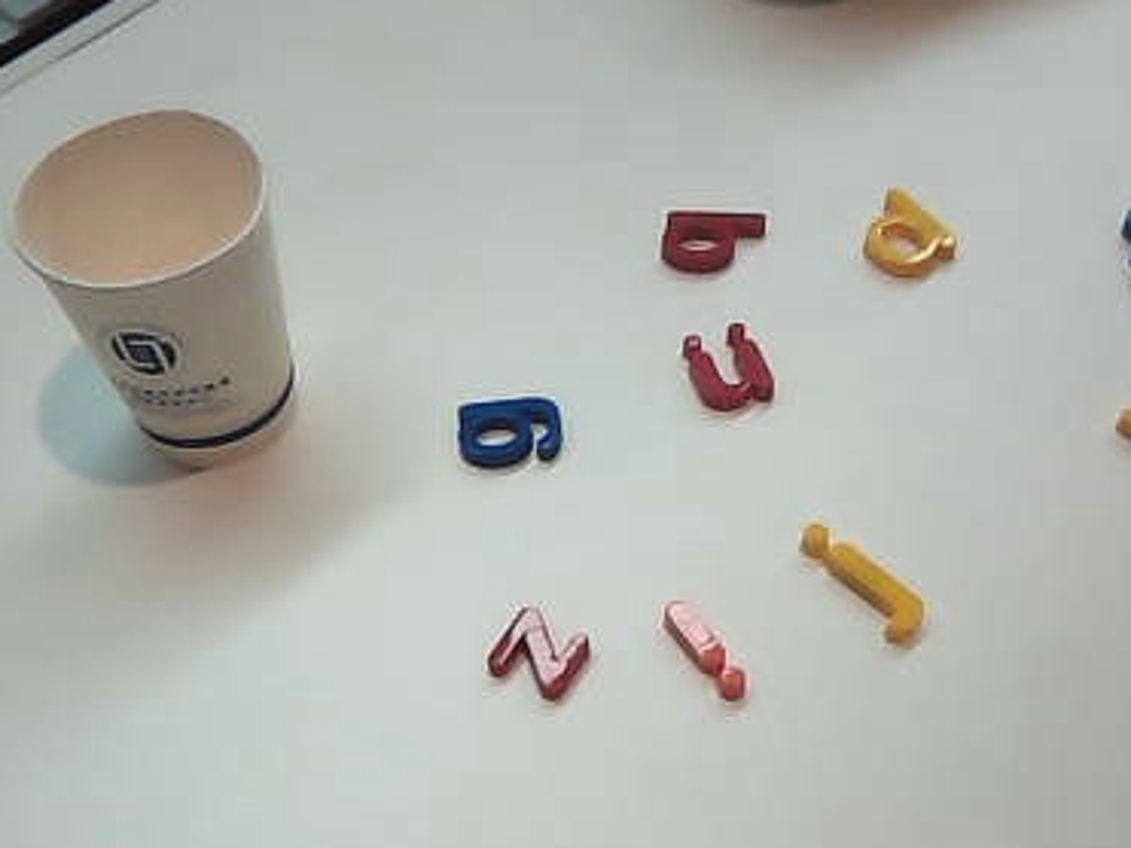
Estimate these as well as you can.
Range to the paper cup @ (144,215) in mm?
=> about 420mm
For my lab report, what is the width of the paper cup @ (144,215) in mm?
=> about 62mm
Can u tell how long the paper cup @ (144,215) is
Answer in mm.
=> about 99mm
